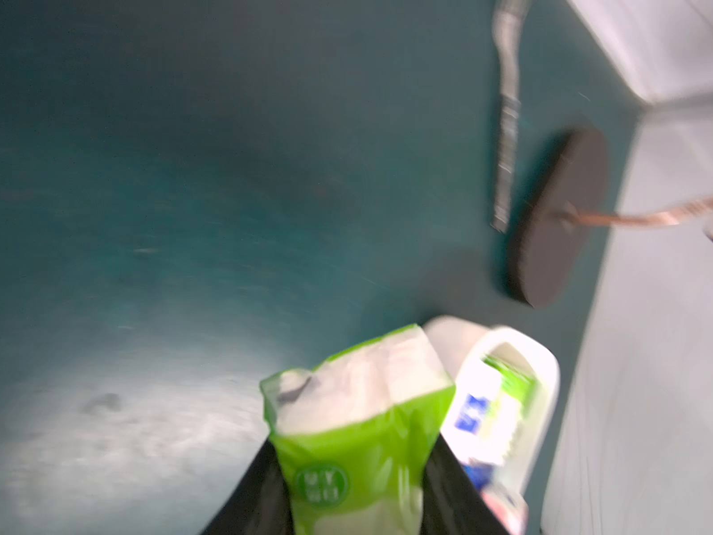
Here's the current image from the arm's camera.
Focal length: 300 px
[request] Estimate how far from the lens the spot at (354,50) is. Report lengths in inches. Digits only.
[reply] 7.5
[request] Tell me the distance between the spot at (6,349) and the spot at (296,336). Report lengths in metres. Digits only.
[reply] 0.135
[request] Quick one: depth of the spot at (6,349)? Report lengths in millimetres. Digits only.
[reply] 133
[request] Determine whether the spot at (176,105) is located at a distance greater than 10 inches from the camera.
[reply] No
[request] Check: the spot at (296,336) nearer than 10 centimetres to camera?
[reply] No
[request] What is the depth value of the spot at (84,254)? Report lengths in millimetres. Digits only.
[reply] 140
